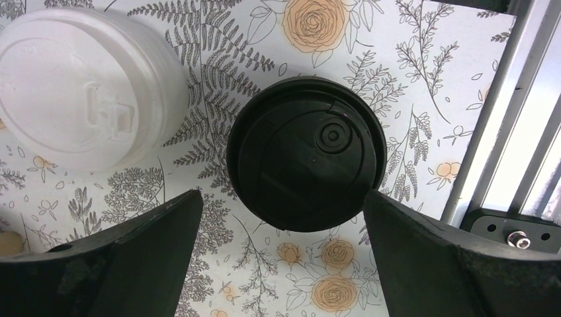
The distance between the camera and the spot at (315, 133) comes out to 14.2 cm.
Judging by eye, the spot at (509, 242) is 21.0 cm from the camera.
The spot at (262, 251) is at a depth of 23.5 cm.
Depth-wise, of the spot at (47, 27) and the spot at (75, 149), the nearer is the spot at (47, 27).
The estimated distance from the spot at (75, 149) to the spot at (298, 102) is 12.5 cm.
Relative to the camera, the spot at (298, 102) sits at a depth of 13.9 cm.
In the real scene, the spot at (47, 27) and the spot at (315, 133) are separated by 13.6 cm, point to point.
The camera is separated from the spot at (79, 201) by 22.9 cm.
